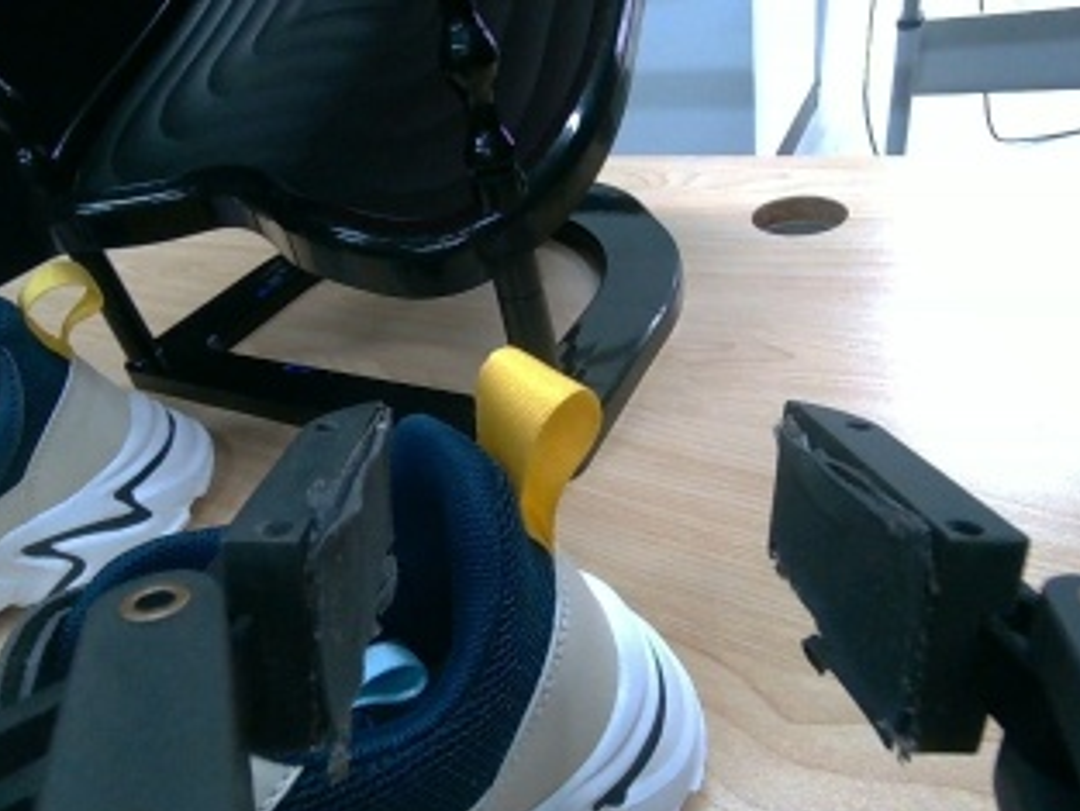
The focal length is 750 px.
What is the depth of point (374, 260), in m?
0.23
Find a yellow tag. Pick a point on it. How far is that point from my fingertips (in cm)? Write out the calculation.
Where the fingertips would meet: at (578, 470), depth ~ 11.2 cm
Yellow tag: at (540, 412), depth ~ 13.3 cm
Ahead = object depth - fingertip depth = 13.3 - 11.2 = 2.1 cm
Right of the fingertips ~ -0.5 cm
Down from the fingertips ~ -0.9 cm
Total distance = sqrt(ahead**2 + right**2 + down**2) = sqrt(2.1**2 + (-0.5)**2 + (-0.9)**2) = 2.3 cm
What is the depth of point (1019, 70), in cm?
138.9
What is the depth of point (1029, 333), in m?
0.29
